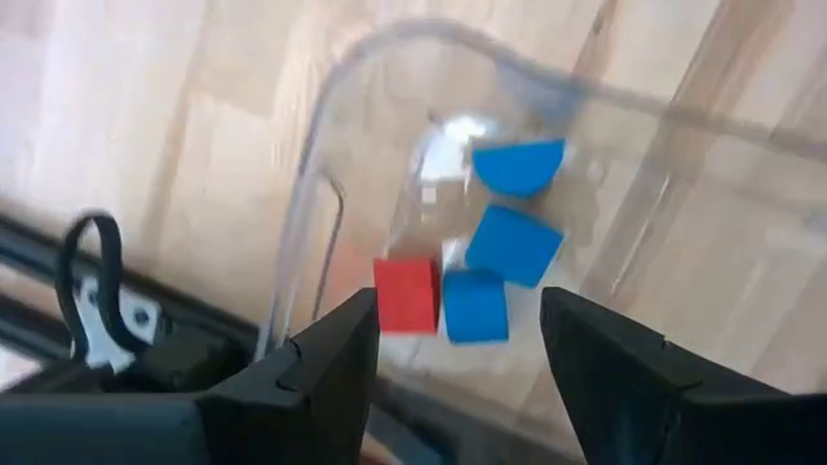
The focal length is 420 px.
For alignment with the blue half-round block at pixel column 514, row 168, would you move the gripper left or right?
Right.

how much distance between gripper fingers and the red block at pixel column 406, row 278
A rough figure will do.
4 inches.

